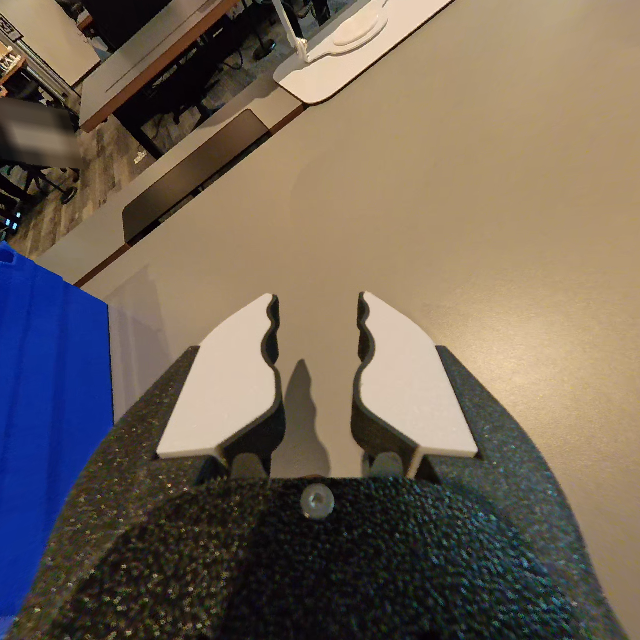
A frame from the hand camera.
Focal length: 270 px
[request] how far away is point (36, 317) from the camera in this shot
Answer in centimeters. Just the number.
[reply] 23.6
[request] how far away is point (286, 453) from the camera in this shot
Answer in centimeters. Just the number.
[reply] 17.9
[request] how far away is point (94, 321) from the camera in this shot
Answer in centimeters. Just the number.
[reply] 29.7
